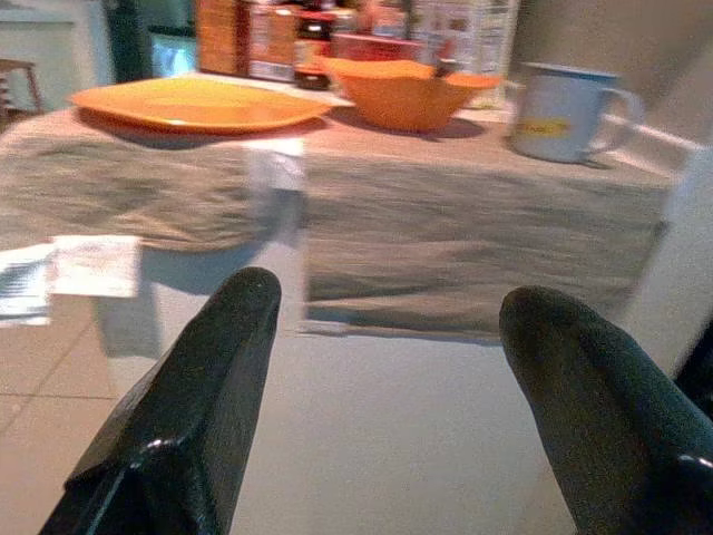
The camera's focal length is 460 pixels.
Prompt: Point 667,223 to point 458,156, how far?
Options: 12 cm | 20 cm
Response: 20 cm

Prompt: What's the camera depth reading for point 599,210?
Options: 23 cm | 70 cm | 40 cm
Response: 40 cm

Prompt: For this image, determine the depth of point 597,93.
Options: 26 cm | 39 cm
Response: 39 cm

Prompt: What's the 3D distance point 228,35 to point 403,242?
Options: 17 cm | 10 cm | 52 cm | 30 cm
Response: 52 cm

Prompt: Is the separation between point 495,191 and the camera under 90 cm?
Options: Yes | No
Response: Yes

